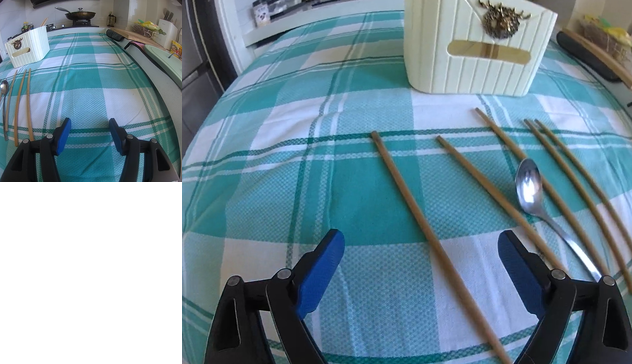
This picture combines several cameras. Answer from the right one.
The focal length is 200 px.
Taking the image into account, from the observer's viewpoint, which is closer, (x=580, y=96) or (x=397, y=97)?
(x=397, y=97)

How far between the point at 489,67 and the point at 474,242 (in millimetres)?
175

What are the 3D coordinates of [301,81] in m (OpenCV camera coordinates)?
(-0.152, -0.141, 0.234)

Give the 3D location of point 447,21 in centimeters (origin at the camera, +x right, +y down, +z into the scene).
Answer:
(3.3, -14.1, 13.4)

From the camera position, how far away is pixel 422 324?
0.326 feet

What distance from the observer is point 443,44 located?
156mm

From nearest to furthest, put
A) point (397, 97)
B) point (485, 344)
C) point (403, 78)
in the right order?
1. point (485, 344)
2. point (397, 97)
3. point (403, 78)

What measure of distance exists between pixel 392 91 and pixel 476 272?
19.6 cm

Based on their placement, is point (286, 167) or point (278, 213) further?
point (286, 167)

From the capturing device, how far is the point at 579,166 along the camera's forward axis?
0.507ft

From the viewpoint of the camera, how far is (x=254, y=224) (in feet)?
0.42

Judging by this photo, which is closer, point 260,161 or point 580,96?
point 260,161

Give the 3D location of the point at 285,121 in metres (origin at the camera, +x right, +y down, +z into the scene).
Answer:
(-0.136, -0.067, 0.190)

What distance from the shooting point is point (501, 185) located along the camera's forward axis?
5.82 inches

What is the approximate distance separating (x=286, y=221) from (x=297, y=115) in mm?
123

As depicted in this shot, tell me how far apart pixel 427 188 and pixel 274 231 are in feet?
0.41

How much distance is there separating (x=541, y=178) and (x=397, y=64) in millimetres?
228

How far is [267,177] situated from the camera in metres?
0.15

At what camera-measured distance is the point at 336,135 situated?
0.18 metres

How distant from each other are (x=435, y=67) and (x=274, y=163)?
18.1 centimetres

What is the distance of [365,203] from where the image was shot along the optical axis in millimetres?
142

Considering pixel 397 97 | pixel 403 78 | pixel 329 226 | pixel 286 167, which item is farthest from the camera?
pixel 403 78

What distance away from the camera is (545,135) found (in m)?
0.18
